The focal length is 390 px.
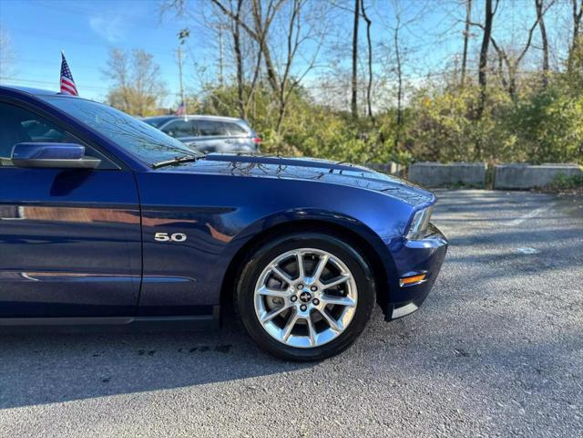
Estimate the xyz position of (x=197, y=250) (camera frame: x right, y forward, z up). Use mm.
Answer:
(-540, 2254, -180)

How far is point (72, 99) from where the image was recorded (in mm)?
2701

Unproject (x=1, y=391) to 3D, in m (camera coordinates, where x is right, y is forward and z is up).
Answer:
(-1.59, 2.15, -0.94)

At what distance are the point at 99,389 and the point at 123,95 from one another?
4447 centimetres

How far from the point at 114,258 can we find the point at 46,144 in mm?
721

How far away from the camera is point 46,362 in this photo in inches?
95.0

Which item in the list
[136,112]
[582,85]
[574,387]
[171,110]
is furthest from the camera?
[136,112]

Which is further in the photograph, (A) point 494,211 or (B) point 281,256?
(A) point 494,211

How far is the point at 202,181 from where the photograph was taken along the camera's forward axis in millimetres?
2289

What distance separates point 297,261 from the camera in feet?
7.69

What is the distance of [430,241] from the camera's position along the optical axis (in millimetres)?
2504

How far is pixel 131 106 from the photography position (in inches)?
1615

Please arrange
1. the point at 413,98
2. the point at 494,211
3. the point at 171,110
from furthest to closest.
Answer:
the point at 171,110 > the point at 413,98 > the point at 494,211

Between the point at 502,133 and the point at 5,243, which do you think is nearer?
the point at 5,243

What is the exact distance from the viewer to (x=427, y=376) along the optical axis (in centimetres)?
227

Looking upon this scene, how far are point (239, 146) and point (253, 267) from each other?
7783 millimetres

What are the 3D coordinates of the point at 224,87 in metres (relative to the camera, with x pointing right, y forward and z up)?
(-2.47, 14.51, 4.85)

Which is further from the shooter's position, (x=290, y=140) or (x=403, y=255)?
(x=290, y=140)

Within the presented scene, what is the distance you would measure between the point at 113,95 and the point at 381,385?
151 feet

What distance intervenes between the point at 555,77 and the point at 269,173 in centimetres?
1018

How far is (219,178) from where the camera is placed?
2316mm

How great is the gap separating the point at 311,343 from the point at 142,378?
3.27 feet

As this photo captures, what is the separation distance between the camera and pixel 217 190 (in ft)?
7.43
